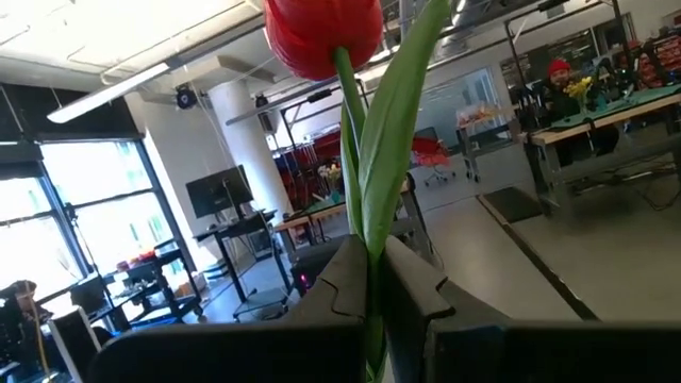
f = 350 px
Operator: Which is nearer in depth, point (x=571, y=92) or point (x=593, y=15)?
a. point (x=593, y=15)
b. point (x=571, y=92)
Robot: b
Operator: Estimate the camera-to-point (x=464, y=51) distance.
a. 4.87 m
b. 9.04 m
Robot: a
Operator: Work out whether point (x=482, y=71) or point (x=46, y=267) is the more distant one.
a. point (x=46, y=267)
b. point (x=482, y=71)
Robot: b
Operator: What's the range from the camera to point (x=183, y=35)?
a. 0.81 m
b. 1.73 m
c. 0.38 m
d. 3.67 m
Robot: d
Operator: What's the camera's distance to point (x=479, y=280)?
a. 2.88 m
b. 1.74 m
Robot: a
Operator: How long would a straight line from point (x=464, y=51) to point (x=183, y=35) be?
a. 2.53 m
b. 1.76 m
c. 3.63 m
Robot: c
